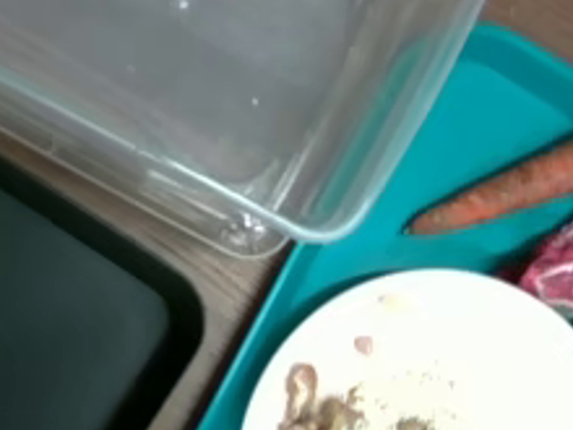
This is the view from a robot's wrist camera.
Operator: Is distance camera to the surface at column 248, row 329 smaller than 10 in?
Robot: No.
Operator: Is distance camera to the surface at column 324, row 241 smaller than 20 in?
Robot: Yes.
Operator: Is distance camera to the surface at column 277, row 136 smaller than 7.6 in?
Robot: No.
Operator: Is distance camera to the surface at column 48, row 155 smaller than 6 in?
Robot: No.
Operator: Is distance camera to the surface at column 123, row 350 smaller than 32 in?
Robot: Yes.
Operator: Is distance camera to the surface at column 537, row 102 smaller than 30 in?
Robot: Yes.
